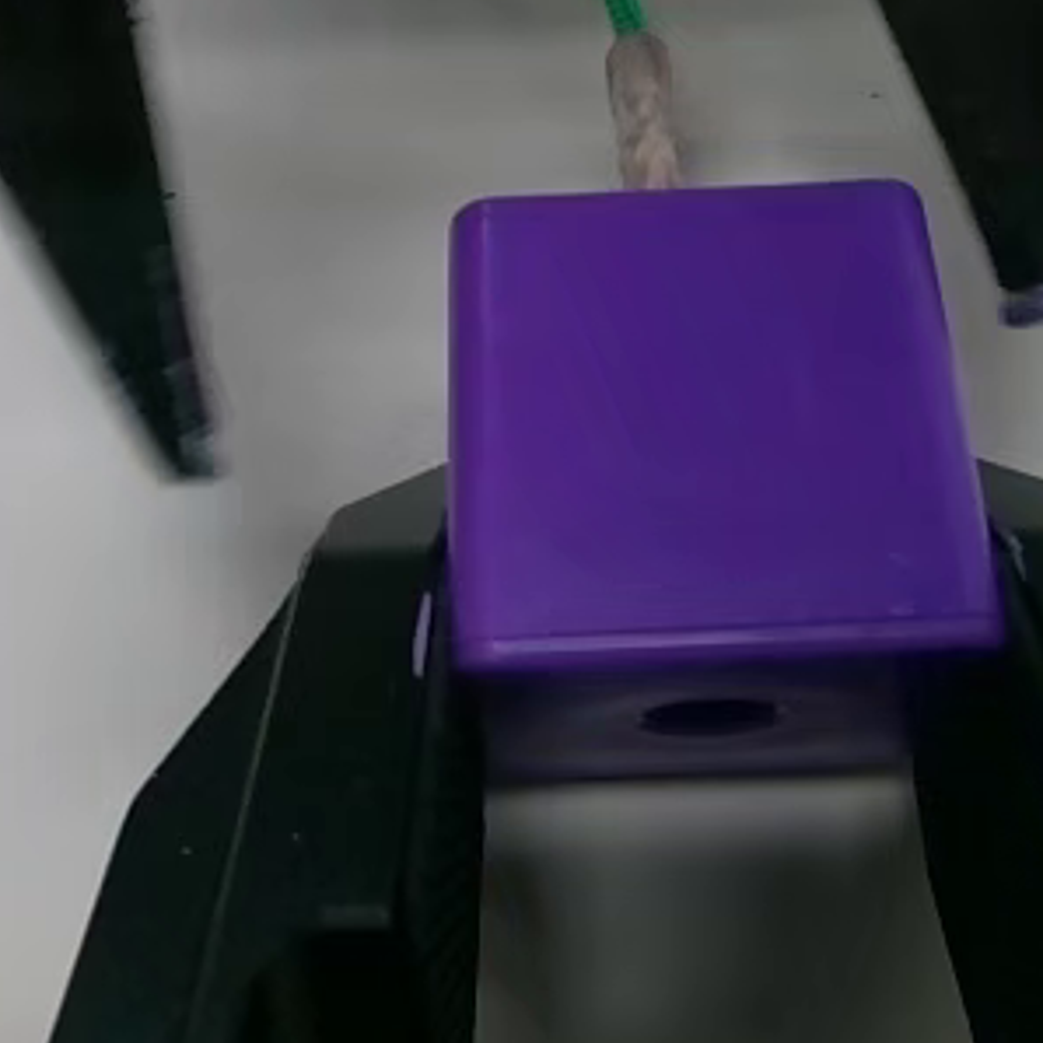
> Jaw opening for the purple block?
2.7 cm
